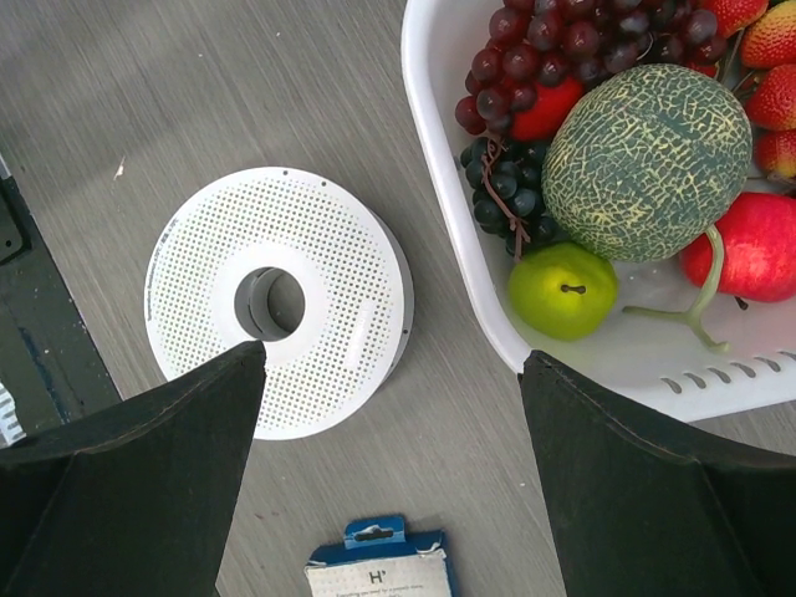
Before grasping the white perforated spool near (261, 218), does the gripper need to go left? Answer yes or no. yes
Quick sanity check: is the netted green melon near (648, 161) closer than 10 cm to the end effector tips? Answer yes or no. no
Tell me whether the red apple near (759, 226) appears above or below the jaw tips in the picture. The red apple near (759, 226) appears above the jaw tips in the picture.
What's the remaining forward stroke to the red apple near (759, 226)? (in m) Projected onto the approach axis, the distance from the fingertips to the red apple near (759, 226) comes to 0.145 m.
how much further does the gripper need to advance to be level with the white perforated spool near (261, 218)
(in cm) For the fingertips to be even with the white perforated spool near (261, 218), the arm must advance 18.9 cm.
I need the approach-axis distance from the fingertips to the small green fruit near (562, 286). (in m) The forward offset of the small green fruit near (562, 286) from the gripper's fingertips along the gripper's pointing direction is 0.113 m.
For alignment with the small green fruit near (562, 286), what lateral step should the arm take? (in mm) Measured left/right from the fingertips, the small green fruit near (562, 286) sits 101 mm right.
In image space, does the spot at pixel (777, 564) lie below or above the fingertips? The spot at pixel (777, 564) appears below the fingertips in the photo.
